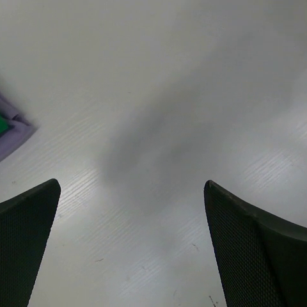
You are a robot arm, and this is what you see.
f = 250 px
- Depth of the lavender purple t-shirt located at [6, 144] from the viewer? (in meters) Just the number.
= 0.329
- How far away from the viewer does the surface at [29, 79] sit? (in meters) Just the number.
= 0.356
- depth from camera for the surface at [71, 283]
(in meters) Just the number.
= 0.366
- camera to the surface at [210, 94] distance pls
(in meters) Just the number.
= 0.388
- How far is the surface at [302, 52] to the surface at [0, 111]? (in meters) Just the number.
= 0.454
